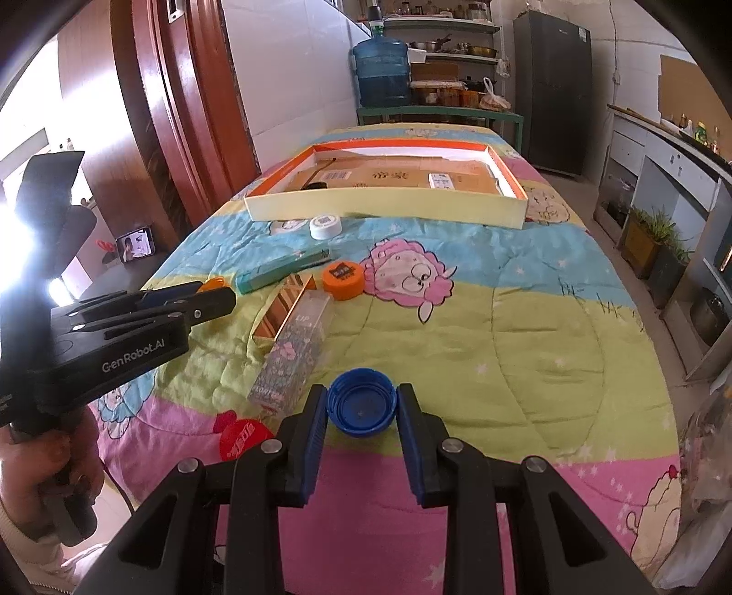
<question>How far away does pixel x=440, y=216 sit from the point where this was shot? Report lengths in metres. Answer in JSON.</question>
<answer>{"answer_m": 0.250}</answer>
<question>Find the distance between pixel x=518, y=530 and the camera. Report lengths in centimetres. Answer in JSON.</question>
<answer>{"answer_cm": 5.1}</answer>
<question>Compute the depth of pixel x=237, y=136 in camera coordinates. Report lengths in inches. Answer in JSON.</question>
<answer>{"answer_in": 14.9}</answer>
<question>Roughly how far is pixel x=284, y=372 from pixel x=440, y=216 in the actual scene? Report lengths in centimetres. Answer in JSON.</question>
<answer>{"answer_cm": 20.5}</answer>
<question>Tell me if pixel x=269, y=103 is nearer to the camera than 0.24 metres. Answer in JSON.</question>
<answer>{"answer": false}</answer>
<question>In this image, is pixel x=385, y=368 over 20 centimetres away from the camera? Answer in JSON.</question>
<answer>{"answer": false}</answer>
